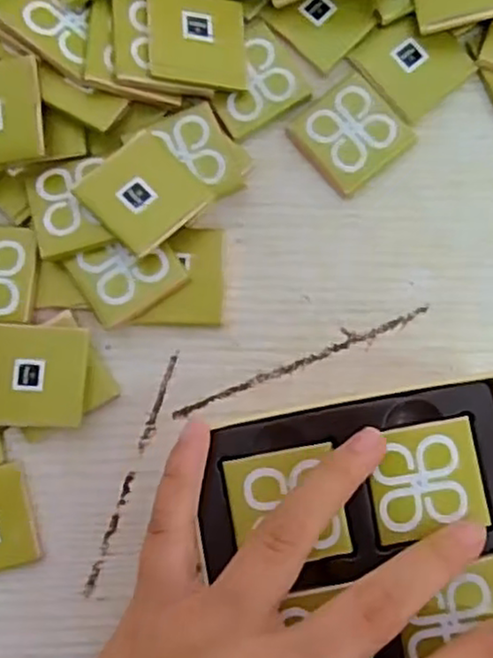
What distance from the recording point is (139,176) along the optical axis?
25.5 cm

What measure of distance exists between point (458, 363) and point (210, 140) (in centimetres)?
12.4

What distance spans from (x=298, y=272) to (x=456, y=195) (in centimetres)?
6.7

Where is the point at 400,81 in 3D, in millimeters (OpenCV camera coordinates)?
(59, -94, 267)

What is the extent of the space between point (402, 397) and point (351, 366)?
0.04 meters

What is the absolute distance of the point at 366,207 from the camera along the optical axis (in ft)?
0.86

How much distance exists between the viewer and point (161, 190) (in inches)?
10.00

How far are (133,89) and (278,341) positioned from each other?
0.11 m

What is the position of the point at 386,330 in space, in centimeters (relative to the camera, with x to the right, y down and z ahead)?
(5.2, 0.1, 25.5)

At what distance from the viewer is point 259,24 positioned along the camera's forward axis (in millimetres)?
278

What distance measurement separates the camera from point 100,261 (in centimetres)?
25.7

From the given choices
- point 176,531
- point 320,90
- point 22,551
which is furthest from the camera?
point 320,90

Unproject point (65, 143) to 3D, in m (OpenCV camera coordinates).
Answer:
(-0.067, -0.069, 0.270)

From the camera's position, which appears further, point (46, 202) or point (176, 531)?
point (46, 202)

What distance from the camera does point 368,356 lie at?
254mm

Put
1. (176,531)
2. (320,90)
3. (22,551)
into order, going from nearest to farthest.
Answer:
(176,531)
(22,551)
(320,90)

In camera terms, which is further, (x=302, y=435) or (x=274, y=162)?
(x=274, y=162)

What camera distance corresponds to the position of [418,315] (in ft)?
0.84

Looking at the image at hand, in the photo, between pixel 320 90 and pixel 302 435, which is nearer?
pixel 302 435

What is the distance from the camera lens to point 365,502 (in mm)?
213

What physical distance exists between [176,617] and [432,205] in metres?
0.17

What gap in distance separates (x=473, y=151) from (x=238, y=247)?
0.318 feet

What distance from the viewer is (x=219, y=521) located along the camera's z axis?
0.22 meters
